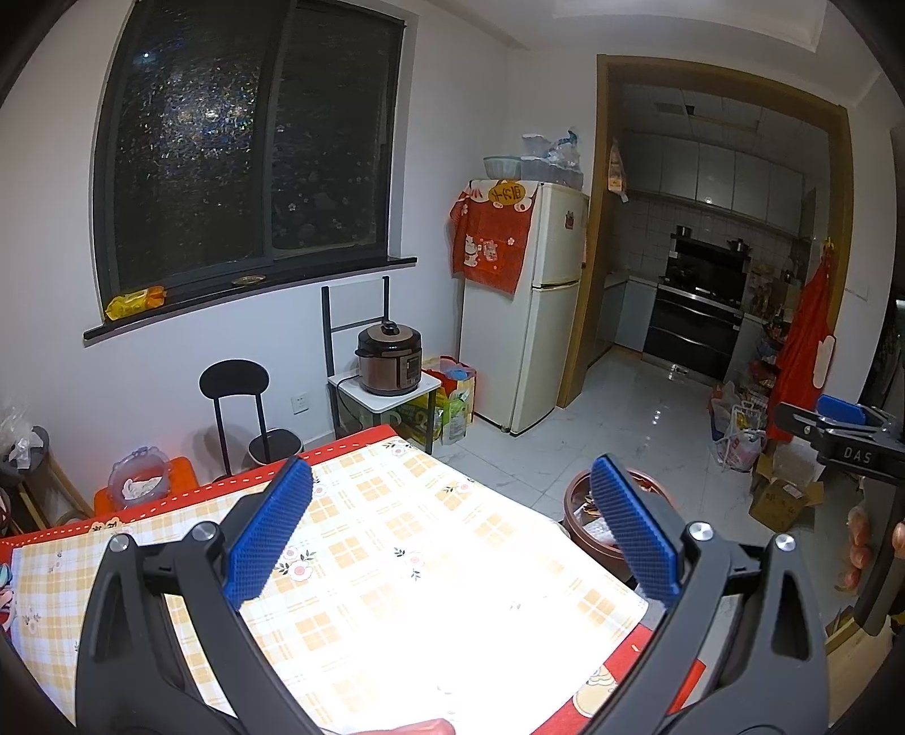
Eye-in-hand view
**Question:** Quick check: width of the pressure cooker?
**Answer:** About 25.5 centimetres, judging by the image.

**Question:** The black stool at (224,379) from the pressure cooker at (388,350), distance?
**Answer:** Close to 63.6 centimetres.

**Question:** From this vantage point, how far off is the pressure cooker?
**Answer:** It's about 134.7 centimetres away.

